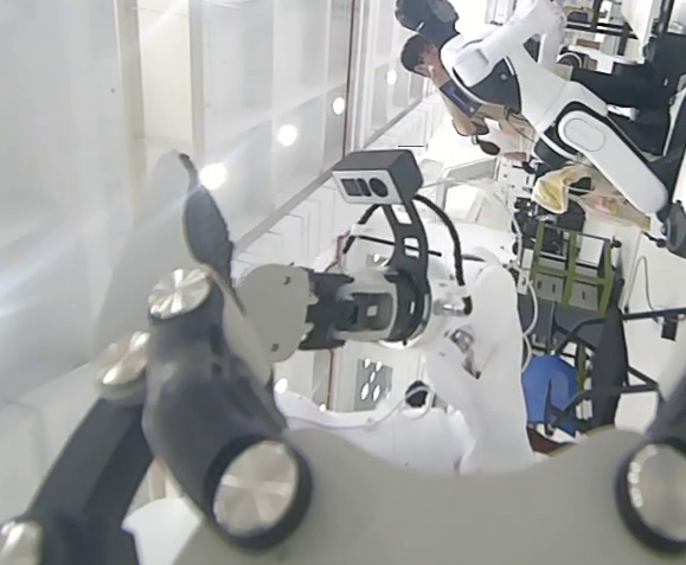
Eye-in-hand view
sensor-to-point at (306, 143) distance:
5.76m
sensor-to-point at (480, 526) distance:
0.06m
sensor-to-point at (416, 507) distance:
0.06m
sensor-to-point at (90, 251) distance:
4.59m
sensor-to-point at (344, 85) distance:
5.85m
